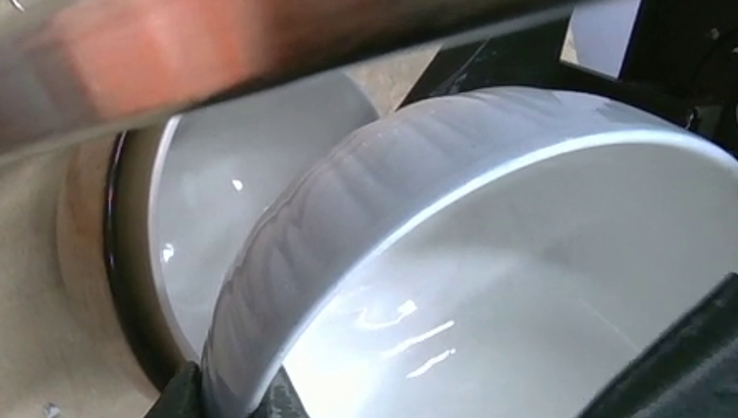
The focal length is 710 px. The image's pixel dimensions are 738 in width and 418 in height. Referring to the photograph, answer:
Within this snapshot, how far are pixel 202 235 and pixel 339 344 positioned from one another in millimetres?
114

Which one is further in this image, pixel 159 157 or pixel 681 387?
pixel 159 157

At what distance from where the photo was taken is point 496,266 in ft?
0.536

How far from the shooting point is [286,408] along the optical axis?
0.111 meters

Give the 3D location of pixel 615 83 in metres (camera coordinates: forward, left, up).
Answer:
(0.193, -0.062, 0.032)

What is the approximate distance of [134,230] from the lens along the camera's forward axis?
173mm

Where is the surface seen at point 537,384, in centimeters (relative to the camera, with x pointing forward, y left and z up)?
(17.2, -3.9, -4.2)

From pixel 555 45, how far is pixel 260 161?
4.30 inches

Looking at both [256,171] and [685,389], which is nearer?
[685,389]

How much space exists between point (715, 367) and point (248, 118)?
17.3 cm

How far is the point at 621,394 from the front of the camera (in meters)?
0.117

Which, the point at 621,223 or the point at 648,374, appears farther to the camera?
the point at 621,223

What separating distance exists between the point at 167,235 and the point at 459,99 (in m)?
0.152

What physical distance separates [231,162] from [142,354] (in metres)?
0.094

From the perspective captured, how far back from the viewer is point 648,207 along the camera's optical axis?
14.4 cm

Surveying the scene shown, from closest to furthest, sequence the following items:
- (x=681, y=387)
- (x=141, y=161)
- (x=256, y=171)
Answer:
(x=681, y=387)
(x=141, y=161)
(x=256, y=171)

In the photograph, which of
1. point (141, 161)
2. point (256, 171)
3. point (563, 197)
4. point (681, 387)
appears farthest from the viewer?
point (256, 171)

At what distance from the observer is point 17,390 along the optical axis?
0.213 metres

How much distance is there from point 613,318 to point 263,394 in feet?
0.295

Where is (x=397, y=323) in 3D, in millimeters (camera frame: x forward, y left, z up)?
(163, -6, -26)

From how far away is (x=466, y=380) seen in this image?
172mm

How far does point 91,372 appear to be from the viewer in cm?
23.6

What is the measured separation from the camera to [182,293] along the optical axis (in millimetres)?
251
